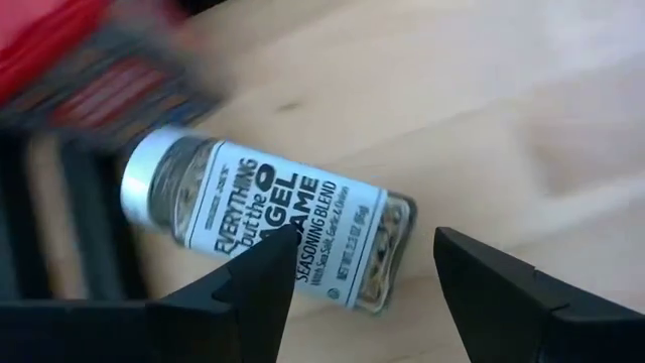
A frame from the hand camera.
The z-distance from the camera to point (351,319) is 14.4 cm.
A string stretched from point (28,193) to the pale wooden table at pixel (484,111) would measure 23.2 cm.
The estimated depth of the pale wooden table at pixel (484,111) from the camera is 13.8 cm.
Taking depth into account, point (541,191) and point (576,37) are 6.5 cm apart.
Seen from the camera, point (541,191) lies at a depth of 13.3 cm.
